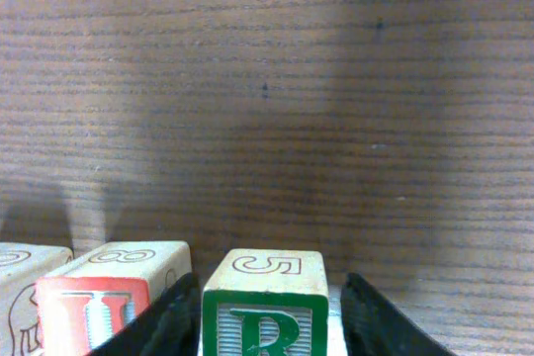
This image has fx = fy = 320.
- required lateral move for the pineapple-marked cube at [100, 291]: Left.
